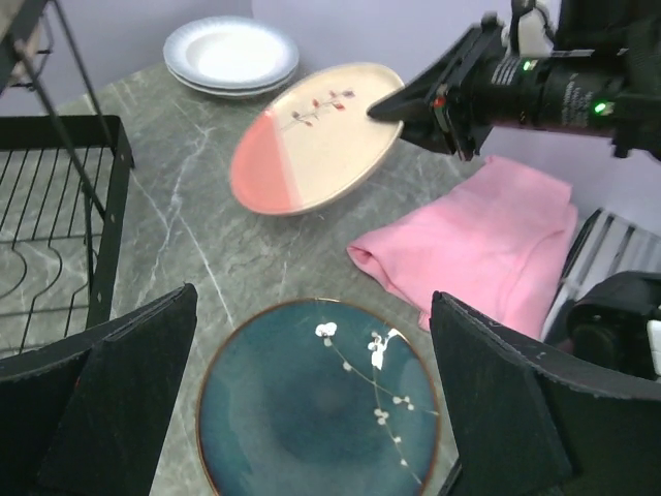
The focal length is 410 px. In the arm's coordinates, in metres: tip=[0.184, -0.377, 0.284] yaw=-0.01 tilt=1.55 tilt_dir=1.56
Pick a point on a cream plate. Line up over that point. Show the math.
Cream plate: at (313, 145)
Spot straight below the gripper: (285, 452)
Gap right in the picture ~ 0.003 m
Gap up in the picture ~ 0.300 m
Picture right, in the arm's axes = (cos(yaw), sin(yaw)) = (cos(-0.01), sin(-0.01)) = (1.000, -0.010)
Picture up, in the arm's axes = (-sin(yaw), cos(yaw)) = (0.010, 1.000)
Move = gap right * picture right + gap up * picture up = 0.003 * (1.000, -0.010) + 0.300 * (0.010, 1.000) = (0.006, 0.300) m
Target = tip + move = (0.184, -0.377) + (0.006, 0.300) = (0.190, -0.077) m
Length of the move = sqrt(0.006**2 + 0.300**2) = 0.300 m
Lined up before the move (within 0.02 m)? 0.300 >= 0.02, so no
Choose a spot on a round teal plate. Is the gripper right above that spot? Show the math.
Round teal plate: at (320, 405)
Spot straight below the gripper: (285, 452)
Gap right in the picture ~ 0.030 m
Gap up in the picture ~ 0.042 m
Picture right, in the arm's axes = (cos(yaw), sin(yaw)) = (cos(-0.01), sin(-0.01)) = (1.000, -0.010)
Picture up, in the arm's axes = (-sin(yaw), cos(yaw)) = (0.010, 1.000)
Move = gap right * picture right + gap up * picture up = 0.030 * (1.000, -0.010) + 0.042 * (0.010, 1.000) = (0.030, 0.042) m
Target = tip + move = (0.184, -0.377) + (0.030, 0.042) = (0.214, -0.335) m
Length of the move = sqrt(0.030**2 + 0.042**2) = 0.052 m
Lined up (within 0.02 m)? 0.052 >= 0.02, so no
